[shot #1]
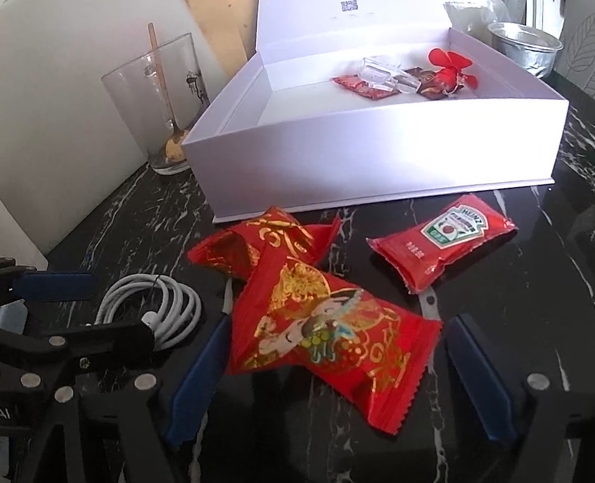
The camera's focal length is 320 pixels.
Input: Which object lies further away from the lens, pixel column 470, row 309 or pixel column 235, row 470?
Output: pixel column 470, row 309
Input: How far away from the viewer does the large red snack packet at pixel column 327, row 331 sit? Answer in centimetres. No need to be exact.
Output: 10
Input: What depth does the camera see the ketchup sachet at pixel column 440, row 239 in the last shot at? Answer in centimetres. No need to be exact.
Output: 14
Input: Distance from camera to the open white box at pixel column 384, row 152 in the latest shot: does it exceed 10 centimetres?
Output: Yes
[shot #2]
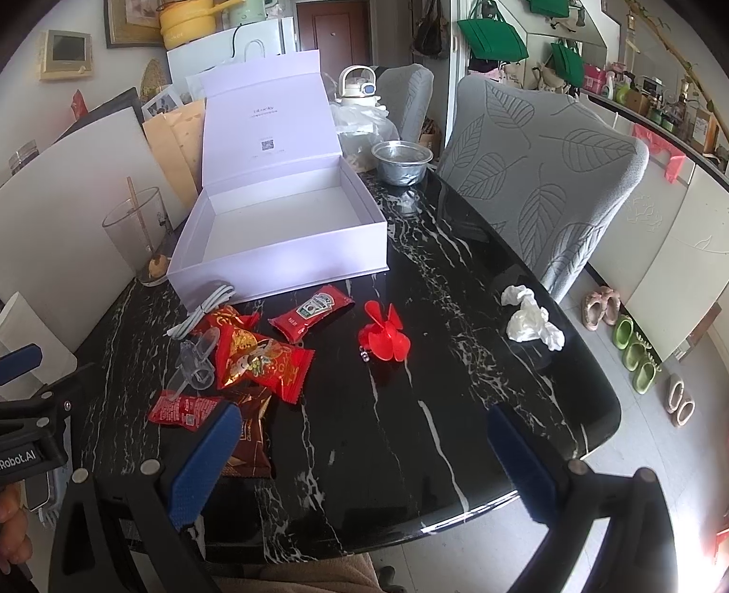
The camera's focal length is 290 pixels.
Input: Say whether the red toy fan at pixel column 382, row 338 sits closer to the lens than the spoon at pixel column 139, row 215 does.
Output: Yes
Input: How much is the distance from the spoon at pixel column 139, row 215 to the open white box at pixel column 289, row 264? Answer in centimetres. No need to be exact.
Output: 20
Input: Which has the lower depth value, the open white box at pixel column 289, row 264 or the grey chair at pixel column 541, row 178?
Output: open white box
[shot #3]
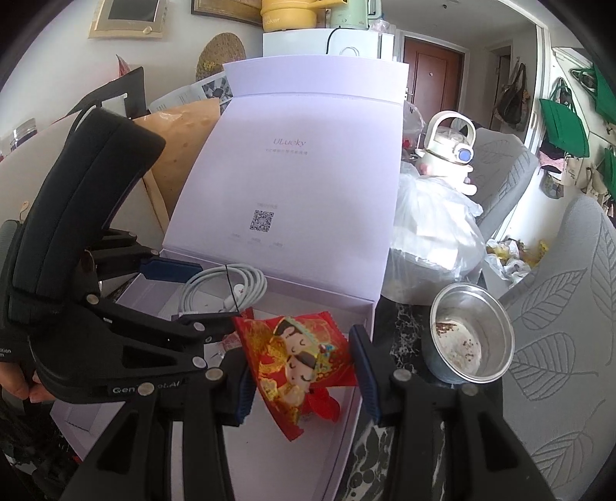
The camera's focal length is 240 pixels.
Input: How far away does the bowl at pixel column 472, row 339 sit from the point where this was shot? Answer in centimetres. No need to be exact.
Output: 20
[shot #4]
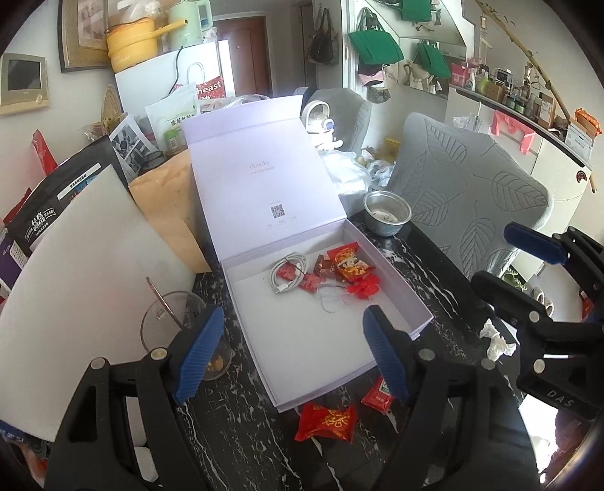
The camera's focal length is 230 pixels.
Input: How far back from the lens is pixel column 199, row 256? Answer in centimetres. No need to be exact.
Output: 36
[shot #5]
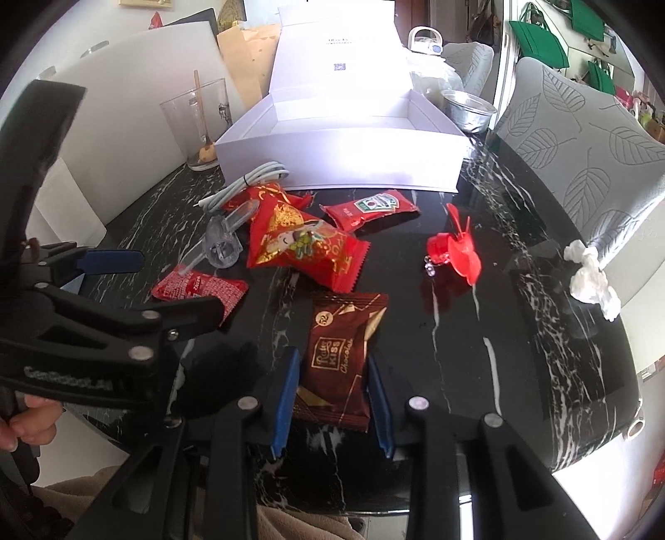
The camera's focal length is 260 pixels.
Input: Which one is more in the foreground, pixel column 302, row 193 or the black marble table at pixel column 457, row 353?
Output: black marble table at pixel column 457, row 353
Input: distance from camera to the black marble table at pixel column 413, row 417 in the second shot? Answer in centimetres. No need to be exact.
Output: 20
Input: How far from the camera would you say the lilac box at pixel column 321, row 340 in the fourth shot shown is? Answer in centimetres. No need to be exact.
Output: 30
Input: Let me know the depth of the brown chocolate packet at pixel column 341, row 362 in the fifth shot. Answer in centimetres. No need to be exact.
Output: 11
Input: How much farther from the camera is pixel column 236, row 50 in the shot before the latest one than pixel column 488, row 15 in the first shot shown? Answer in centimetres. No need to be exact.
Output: 198
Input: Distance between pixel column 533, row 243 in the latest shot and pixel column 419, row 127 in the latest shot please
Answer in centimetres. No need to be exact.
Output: 22
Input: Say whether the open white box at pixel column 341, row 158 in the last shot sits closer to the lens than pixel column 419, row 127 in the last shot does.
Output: Yes
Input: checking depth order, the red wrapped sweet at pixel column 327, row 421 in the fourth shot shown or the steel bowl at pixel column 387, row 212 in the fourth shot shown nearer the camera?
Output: red wrapped sweet
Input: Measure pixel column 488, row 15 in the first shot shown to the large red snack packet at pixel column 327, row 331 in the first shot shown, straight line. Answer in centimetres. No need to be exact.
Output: 42
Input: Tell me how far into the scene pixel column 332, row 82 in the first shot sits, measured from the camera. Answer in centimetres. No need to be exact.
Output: 33
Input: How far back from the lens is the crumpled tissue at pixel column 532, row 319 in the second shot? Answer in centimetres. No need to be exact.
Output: 23
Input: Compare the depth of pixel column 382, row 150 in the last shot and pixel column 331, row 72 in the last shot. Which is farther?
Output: pixel column 331, row 72 in the last shot
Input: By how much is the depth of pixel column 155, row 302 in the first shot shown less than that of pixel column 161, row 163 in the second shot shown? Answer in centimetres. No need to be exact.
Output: 21
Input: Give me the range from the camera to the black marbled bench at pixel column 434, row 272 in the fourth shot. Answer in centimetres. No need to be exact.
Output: 36
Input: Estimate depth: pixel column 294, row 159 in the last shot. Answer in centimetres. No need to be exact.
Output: 20
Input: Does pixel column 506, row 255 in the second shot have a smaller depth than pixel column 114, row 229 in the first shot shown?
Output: No
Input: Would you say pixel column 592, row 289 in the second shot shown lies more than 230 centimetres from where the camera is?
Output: No
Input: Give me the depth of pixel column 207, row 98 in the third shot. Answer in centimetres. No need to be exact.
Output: 44
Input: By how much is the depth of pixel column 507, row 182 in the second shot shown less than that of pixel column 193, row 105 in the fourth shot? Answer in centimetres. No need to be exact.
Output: 9
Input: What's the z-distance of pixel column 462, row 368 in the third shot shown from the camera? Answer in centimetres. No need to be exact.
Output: 19
